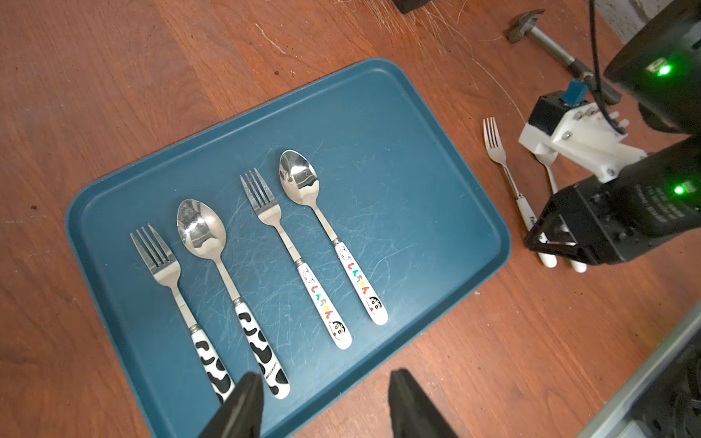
[request] Roughly how far is the spot at pixel x=636, y=394 from the cartoon spoon located at x=301, y=177 in the actual scene (cm)?
[reply] 40.7 cm
[request] camera to the hammer distance pls
Answer in cm.
[reply] 40.2 cm
[request] Which of the cow-pattern spoon and the spot at pixel x=625, y=385 is at the greater distance from the camera?
[reply] the spot at pixel x=625, y=385
[request] what is distance between the spot at pixel x=371, y=107 and the spot at pixel x=210, y=213
Answer in cm.
[reply] 20.7 cm
[request] At which pixel can you see the cow-pattern fork, and how far away, in cm?
[reply] x=162, y=263, 23.6 cm
